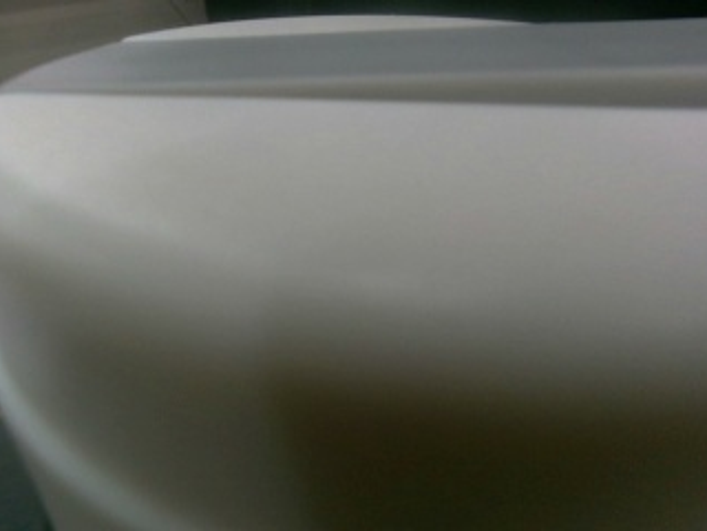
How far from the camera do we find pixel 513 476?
1.98 inches

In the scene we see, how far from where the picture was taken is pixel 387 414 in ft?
0.172

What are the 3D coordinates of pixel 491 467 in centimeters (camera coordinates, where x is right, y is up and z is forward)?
(1.4, -2.1, 5.1)

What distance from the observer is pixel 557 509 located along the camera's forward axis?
50 millimetres

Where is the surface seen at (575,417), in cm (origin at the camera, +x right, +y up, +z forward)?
(2.3, -1.6, 5.2)

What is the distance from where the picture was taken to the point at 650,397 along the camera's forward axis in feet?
0.174

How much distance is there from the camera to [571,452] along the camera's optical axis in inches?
2.01

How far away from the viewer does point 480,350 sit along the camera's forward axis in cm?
5.5

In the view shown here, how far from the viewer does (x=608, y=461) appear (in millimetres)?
51

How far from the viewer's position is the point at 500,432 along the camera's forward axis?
5.1 centimetres

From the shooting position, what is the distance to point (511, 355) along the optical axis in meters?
0.055

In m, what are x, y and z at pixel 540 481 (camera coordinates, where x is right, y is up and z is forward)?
(0.019, -0.022, 0.050)
